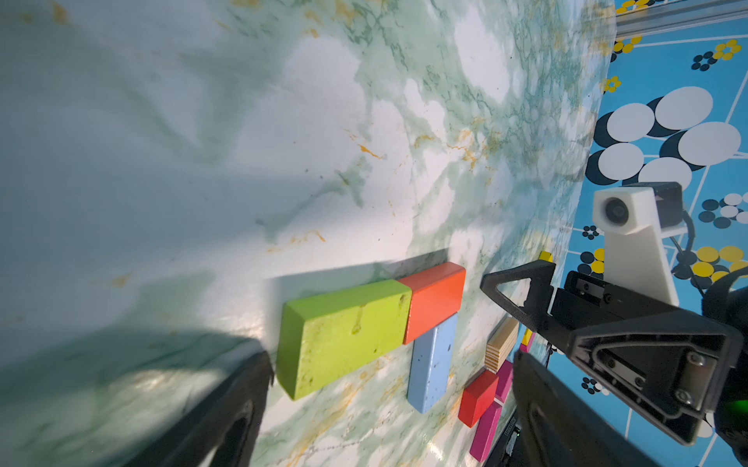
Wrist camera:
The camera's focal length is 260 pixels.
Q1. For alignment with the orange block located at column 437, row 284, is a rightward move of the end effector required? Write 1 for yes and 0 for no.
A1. 1

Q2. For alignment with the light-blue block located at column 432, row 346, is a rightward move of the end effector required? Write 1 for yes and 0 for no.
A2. 1

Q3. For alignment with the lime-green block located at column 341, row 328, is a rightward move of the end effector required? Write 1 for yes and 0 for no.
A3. 0

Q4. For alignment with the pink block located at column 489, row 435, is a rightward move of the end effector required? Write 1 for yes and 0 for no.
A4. 1

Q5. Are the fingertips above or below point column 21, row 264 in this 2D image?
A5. Below.

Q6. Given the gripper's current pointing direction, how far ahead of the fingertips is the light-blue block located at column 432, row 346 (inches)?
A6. 2.0in.

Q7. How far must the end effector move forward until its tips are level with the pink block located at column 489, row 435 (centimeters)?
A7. 11.1cm.

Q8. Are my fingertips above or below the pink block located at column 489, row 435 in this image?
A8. Above.

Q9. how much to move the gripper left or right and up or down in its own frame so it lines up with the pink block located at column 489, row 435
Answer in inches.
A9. 5.0in to the right and 10.9in down.

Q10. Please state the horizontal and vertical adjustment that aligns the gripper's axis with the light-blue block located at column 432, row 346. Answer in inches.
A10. 1.2in to the right and 2.1in down.

